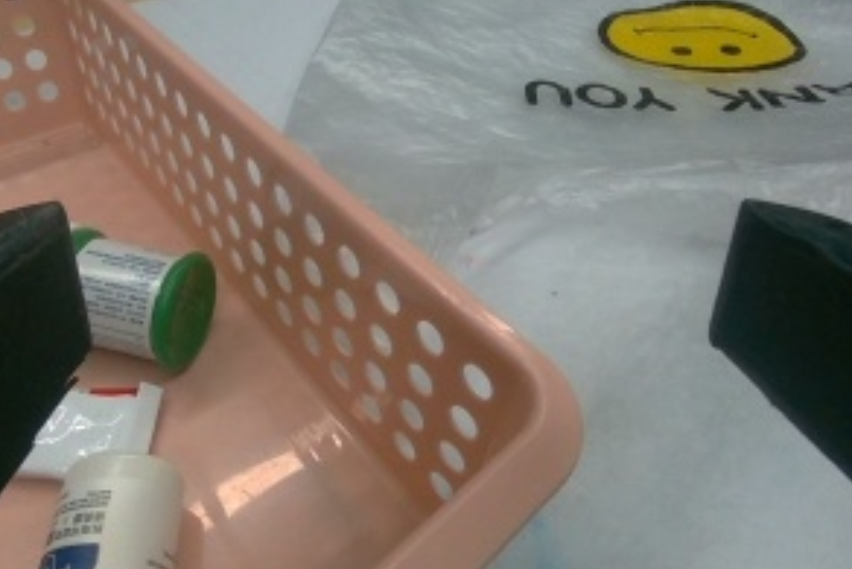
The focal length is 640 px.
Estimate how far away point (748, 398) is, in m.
0.217
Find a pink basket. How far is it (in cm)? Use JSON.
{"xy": [369, 433], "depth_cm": 19.2}
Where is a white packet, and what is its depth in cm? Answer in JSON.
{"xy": [103, 418], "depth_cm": 19.2}
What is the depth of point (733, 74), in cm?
36.6
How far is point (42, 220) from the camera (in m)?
0.075
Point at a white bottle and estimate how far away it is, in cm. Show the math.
Position in the image: (106, 561)
Opposite edges: (53, 529), (175, 543)
Size in pixels = √((175 − 53)² + (543 − 529)²) = 123 px
True size ≈ 2.8 cm
Depth = focal length × true size / size in pixels = 640 × 2.8 / 123 = 14.6 cm
